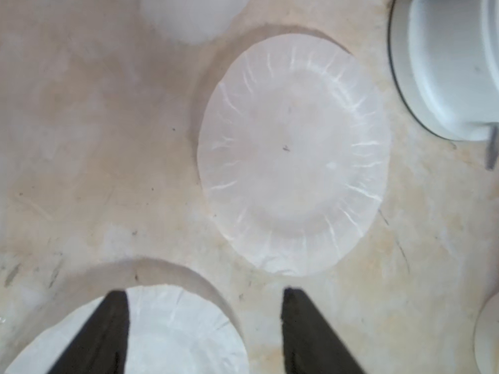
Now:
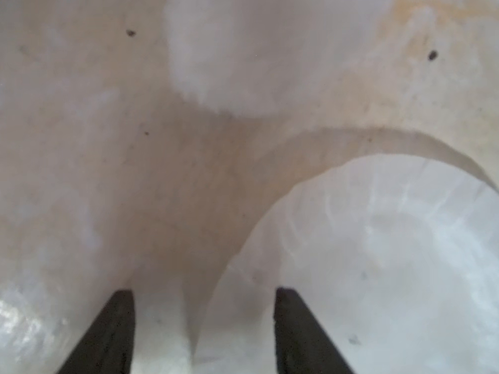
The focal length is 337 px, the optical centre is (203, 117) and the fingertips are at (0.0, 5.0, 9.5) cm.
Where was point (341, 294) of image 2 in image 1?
[278, 120]
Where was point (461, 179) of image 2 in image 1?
[338, 51]
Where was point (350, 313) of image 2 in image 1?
[283, 132]
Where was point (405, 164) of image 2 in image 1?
[309, 40]
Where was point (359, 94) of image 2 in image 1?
[284, 4]
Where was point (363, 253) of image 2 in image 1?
[288, 96]
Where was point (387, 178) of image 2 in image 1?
[300, 48]
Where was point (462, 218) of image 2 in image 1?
[340, 74]
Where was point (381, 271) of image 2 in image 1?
[299, 107]
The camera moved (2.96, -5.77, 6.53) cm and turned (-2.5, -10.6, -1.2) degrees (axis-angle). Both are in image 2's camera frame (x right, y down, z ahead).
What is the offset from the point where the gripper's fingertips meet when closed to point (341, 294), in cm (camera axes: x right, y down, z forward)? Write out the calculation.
Same point in image 1: (278, 120)
Lens distortion: small
Without the rotation = (278, 120) rotated by (2.5, 10.6, 1.2) degrees = (347, 107)
Disparity in y = 107 - 294 = -187 px
Pixels from centre = 107 - 117 = -10 px
Depth = (focal length · move down - pixels from centre · move ahead) / disparity = (337 · (-5.77) - (-10) · 6.53) / (-187) = (-1944.49 - (-65.3)) / (-187) = -1879.19 / (-187) = 10.0 cm
Right of the camera ≈ 4.1 cm
Down from the camera ≈ 4.9 cm
Offset = (right, down, depth) - fingertips = (4.1, 4.9, 10.0) - (0.0, 5.0, 9.5) = (4.1, -0.1, 0.5) cm
Would the fingertips close on that exact spot? maybe
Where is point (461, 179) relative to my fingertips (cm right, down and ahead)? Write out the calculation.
Same point in image 1: (338, 51)
Lens distortion: small, but non-square pixels can throw off triangulation
Estimated depth ≈ 10.3 cm
Right of the camera = (x - centre x) · depth / focal length = (461 - 203) · 10.3 / 337 = 7.9 cm
Down from the camera = (y - centre y) · depth / focal length = (179 - 117) · 10.3 / 337 = 1.9 cm
Offset = (right, down, depth) - fingertips = (7.9, 1.9, 10.3) - (0.0, 5.0, 9.5) = (7.9, -3.1, 0.8) cm
Would the fingertips close on that exact spot? no
